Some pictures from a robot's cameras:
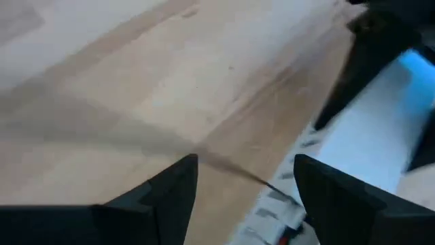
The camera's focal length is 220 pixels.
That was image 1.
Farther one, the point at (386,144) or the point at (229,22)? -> the point at (229,22)
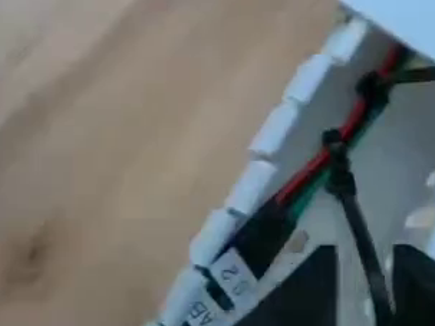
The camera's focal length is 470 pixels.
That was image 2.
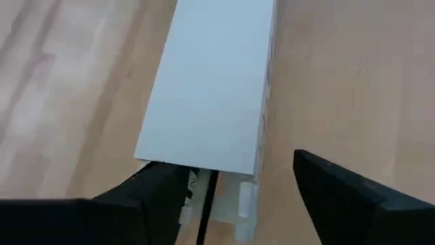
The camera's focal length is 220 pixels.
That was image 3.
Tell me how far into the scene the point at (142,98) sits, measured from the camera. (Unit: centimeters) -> 20.6 centimetres
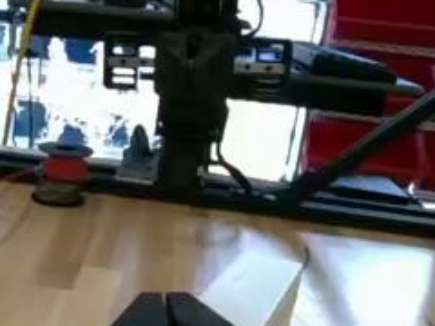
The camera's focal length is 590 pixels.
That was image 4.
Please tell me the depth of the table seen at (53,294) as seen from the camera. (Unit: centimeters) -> 48.5 centimetres
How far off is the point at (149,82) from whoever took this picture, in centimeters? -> 60.0 centimetres
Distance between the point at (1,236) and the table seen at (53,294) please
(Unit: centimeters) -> 13.7 centimetres
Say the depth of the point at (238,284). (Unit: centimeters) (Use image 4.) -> 44.7 centimetres
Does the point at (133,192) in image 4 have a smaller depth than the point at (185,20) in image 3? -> nope
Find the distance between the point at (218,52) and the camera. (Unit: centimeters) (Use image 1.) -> 20.0 centimetres
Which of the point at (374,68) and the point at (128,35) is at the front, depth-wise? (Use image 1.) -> the point at (374,68)
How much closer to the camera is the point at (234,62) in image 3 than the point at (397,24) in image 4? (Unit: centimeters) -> 292.6 centimetres
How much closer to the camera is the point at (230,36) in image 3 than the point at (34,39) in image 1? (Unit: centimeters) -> 4.7 centimetres
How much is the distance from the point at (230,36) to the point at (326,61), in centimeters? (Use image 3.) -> 11.7 centimetres
